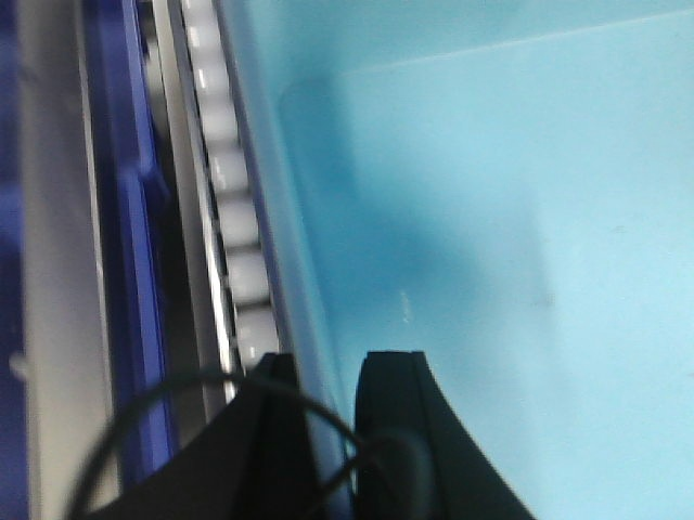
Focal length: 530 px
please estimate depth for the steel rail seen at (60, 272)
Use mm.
Roughly 241 mm
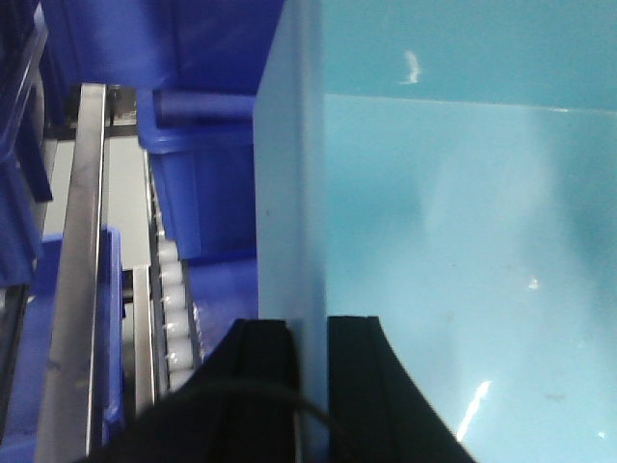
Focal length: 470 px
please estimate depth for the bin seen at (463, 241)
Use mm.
Roughly 221 mm
